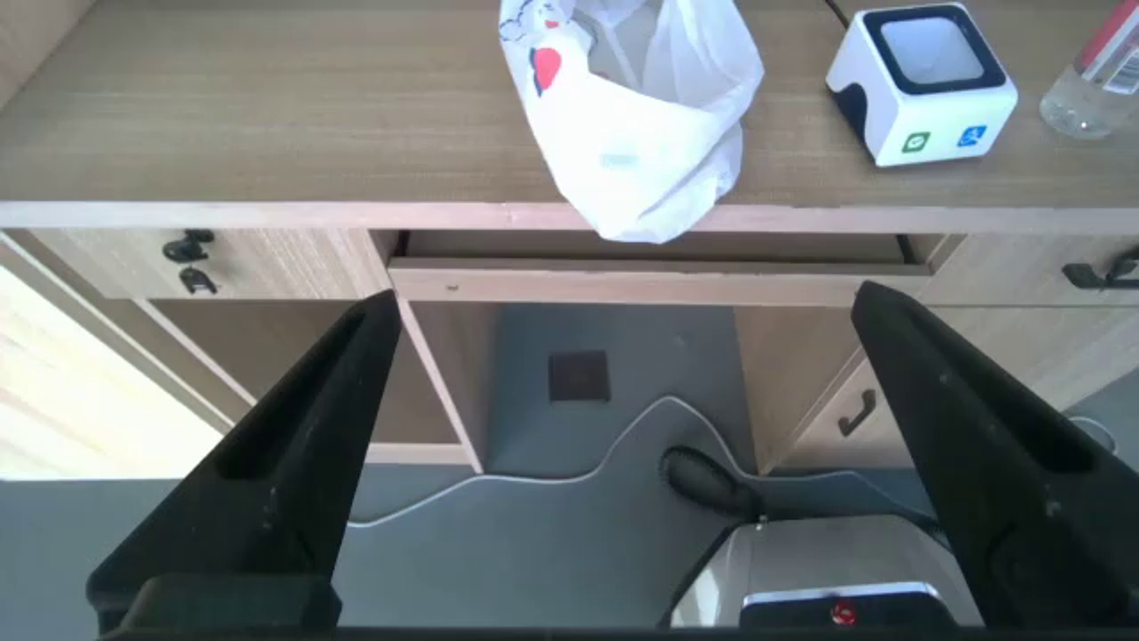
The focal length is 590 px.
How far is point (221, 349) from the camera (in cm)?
72.6
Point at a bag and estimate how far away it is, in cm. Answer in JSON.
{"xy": [634, 70], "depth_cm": 51.9}
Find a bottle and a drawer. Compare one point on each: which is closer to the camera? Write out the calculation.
Bottle: pixel (1090, 104), depth: about 46.2 cm
Drawer: pixel (267, 264), depth: about 52.2 cm
Depths: 46.2 < 52.2
Closer: bottle
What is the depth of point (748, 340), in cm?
110.8
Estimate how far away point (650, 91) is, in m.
0.50
